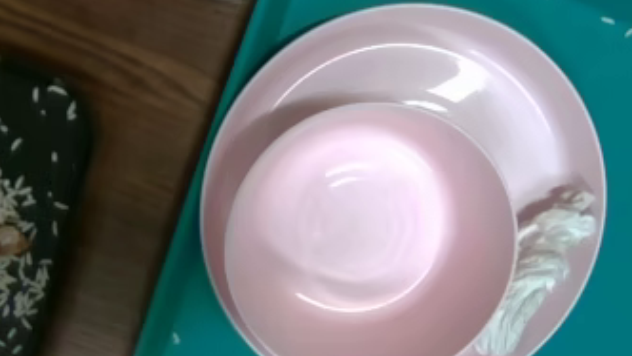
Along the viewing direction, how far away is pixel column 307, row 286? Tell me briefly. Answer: 0.294 meters.
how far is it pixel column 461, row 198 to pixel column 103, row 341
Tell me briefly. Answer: That's roughly 0.185 meters.
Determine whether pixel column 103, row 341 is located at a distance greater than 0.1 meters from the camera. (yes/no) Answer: yes
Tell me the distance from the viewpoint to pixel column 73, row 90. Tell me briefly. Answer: 0.274 meters or so.
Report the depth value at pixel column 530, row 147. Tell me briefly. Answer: Close to 0.291 meters.
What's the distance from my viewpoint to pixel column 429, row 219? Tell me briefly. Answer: Looks like 0.294 meters.
